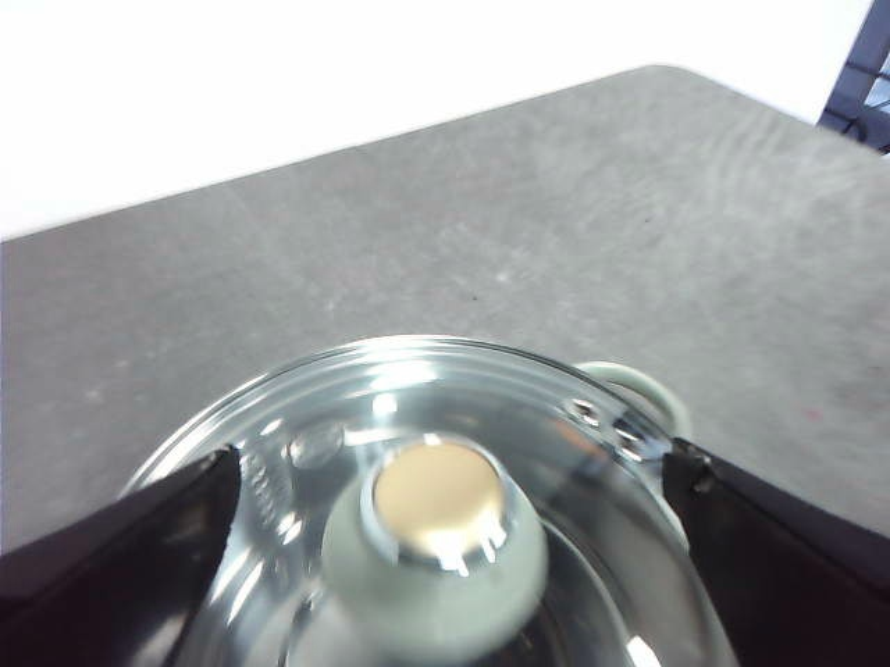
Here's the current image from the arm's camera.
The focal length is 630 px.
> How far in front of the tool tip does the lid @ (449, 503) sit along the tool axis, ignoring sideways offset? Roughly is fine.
4cm
